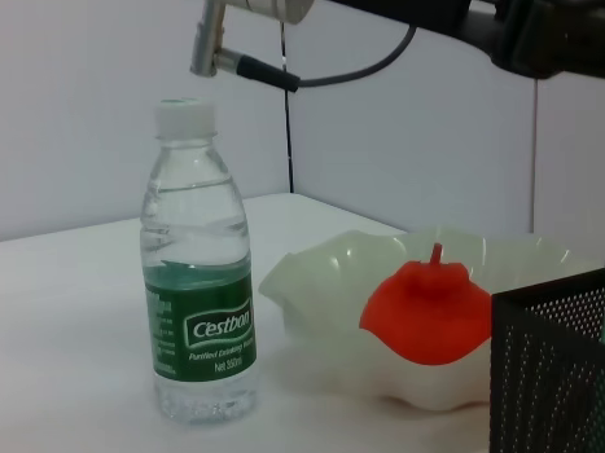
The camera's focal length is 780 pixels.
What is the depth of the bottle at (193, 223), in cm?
42.4
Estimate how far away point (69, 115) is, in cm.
82.8
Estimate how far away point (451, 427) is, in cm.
42.2
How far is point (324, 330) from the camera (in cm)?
51.2
